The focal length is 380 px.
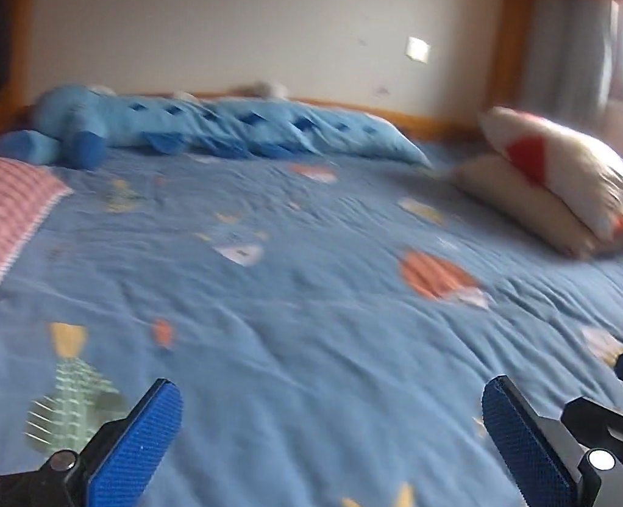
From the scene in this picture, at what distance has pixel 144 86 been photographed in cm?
112.8

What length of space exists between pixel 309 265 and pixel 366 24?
3.903ft

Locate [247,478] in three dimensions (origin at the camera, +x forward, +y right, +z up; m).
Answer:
(0.249, -0.051, -0.171)

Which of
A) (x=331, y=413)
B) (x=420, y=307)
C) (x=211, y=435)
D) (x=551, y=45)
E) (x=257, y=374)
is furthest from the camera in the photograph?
(x=551, y=45)

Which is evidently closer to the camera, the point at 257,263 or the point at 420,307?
the point at 420,307

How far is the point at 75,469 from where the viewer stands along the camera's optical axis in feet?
0.200

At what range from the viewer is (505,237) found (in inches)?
33.36

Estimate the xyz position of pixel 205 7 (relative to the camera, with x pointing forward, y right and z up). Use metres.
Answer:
(1.073, -0.379, 0.865)

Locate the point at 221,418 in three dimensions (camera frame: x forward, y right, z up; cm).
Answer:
(30.0, -8.0, -14.2)

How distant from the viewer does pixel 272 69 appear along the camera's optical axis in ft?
4.145

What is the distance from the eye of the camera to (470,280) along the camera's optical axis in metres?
0.601

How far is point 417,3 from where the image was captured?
129.0 cm

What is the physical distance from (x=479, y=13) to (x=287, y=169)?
4.160ft

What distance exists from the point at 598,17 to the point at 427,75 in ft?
2.755

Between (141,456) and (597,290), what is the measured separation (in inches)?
32.55

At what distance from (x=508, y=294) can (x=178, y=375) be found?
1.695 ft

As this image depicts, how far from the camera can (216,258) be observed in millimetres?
553

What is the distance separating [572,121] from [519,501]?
4.855ft

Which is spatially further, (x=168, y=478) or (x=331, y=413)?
(x=331, y=413)

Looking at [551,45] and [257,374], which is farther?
[551,45]

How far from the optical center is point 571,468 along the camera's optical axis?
0.057 metres

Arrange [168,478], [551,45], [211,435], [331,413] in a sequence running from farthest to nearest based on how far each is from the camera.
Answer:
1. [551,45]
2. [331,413]
3. [211,435]
4. [168,478]

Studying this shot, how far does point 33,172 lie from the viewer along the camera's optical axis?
60.0 cm
